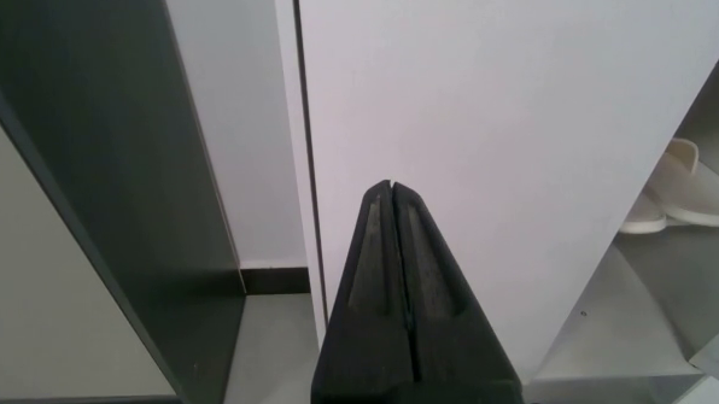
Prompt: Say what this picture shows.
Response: A black gripper points toward a large white panel that looks like a cabinet door, with pale footwear on a shelf to the right.

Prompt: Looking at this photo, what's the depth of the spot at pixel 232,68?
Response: 46.0 centimetres

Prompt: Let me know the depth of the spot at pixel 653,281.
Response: 53.6 centimetres

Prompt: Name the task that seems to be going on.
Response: The gripper seems to be opening or closing a cabinet door.

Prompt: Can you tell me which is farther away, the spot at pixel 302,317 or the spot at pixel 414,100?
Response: the spot at pixel 302,317

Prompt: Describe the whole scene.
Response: A closed black gripper reaches up from the bottom of the view in front of a large, plain white panel that looks like a cabinet door. To the right, white slipper-like shoes sit on a light-coloured shelf. To the left are a dark grey upright panel, a pale wall with a dark strip along its base, and a patch of grey floor.

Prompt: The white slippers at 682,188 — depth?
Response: 39.4 centimetres

